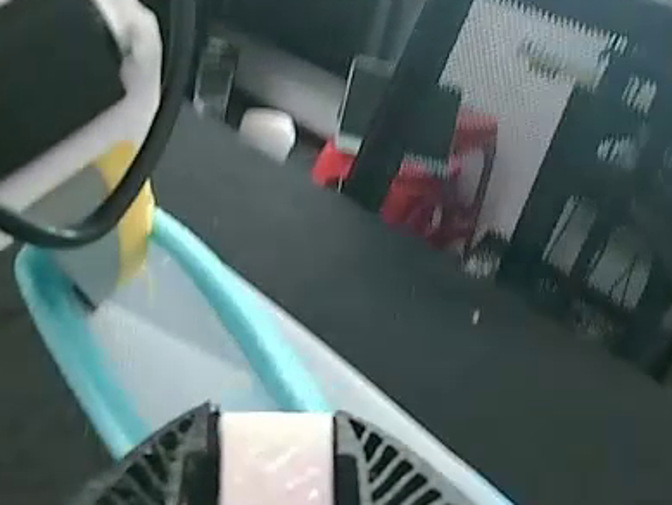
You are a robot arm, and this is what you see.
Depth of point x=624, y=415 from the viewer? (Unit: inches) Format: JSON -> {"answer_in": 15.5}
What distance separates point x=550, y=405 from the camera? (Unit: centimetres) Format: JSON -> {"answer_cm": 38.3}
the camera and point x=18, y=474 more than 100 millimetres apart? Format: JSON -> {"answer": true}
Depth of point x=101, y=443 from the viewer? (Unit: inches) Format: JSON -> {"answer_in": 11.3}
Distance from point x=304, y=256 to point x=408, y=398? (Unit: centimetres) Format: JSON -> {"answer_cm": 11.6}
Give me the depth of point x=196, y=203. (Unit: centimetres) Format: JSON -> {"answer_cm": 45.8}
